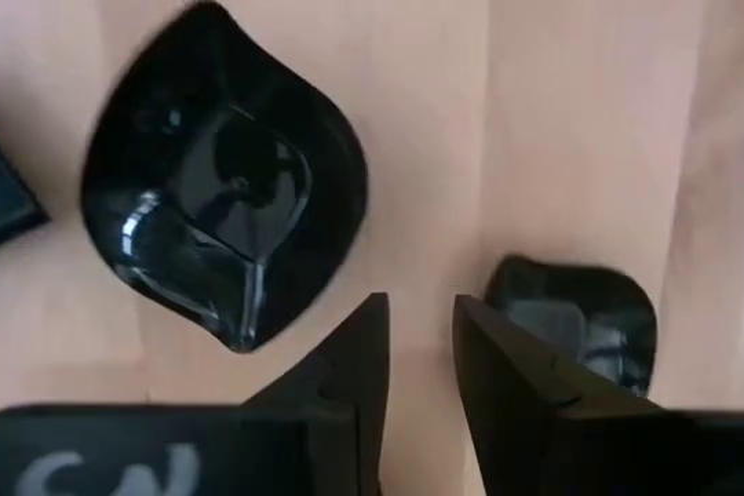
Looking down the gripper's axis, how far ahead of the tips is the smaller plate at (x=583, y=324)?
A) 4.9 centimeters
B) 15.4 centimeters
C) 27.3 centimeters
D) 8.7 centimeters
A
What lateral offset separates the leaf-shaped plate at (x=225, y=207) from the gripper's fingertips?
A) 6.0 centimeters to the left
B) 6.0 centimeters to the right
A
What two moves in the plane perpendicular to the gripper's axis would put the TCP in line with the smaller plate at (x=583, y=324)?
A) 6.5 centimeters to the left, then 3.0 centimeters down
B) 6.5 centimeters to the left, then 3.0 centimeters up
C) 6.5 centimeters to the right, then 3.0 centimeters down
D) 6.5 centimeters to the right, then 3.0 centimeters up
C
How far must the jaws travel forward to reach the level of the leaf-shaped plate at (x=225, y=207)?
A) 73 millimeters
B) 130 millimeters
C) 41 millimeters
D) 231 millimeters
C
